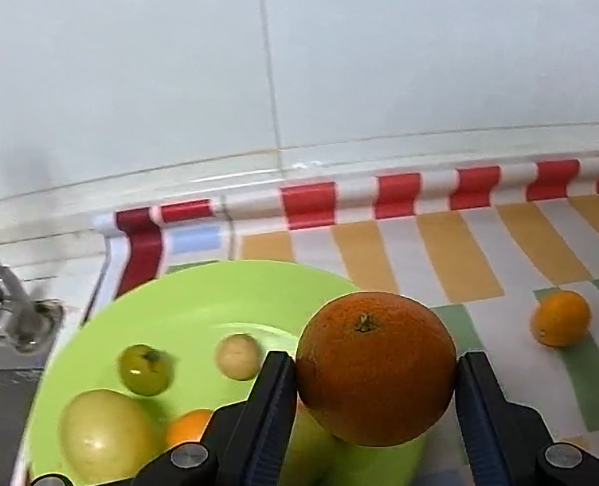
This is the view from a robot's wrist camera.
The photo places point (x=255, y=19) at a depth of 322 mm.
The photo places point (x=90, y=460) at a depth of 194 mm.
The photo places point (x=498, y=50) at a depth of 339 mm.
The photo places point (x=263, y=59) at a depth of 340 mm.
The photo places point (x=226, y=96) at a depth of 354 mm.
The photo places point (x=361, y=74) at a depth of 350 mm.
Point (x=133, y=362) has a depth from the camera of 256 mm.
